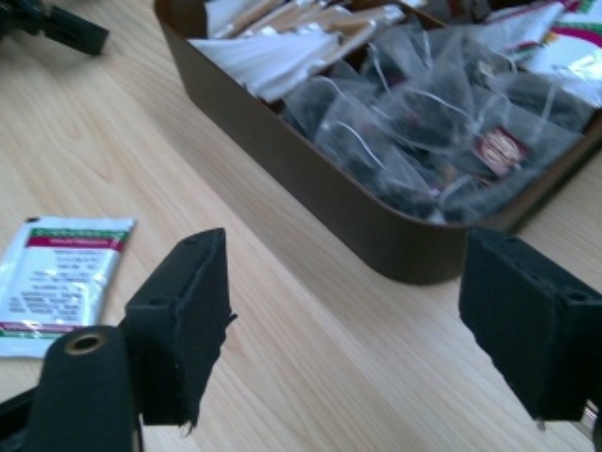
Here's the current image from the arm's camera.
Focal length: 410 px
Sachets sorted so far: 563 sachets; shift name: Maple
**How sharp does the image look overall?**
Somewhat soft and blurry

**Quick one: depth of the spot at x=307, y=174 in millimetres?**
209mm

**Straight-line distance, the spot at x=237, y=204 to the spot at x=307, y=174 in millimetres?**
59mm

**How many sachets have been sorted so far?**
563 sachets

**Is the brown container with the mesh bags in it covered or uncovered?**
The brown container is uncovered, with its contents showing.

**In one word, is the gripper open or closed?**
Open

